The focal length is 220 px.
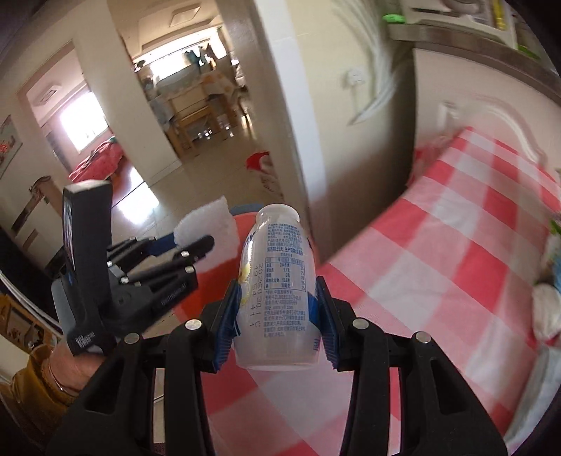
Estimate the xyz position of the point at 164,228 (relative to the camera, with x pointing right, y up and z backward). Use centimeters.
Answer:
(-80.9, -0.1, -138.5)

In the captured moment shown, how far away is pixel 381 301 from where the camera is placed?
151 millimetres

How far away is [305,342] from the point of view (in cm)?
8.2

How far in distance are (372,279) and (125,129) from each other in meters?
2.246

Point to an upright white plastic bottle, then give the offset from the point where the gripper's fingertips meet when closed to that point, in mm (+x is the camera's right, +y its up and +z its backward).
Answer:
(277, 280), offset (-1, 13, 34)

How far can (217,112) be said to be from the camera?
2.096 metres

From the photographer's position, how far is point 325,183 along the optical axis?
0.425m

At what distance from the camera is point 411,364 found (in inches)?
2.14

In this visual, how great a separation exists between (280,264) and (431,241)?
0.523 feet

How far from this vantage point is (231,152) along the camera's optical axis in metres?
1.859

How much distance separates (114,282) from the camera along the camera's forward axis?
12.3 cm

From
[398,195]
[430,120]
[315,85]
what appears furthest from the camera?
[398,195]

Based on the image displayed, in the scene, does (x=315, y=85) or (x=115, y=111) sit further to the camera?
(x=115, y=111)

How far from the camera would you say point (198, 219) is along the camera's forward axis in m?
0.221

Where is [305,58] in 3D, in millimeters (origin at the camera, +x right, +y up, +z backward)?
(48, 290, -279)

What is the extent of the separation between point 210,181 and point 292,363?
167.0 centimetres

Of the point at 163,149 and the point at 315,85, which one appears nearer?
the point at 315,85

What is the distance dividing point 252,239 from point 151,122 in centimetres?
217.2
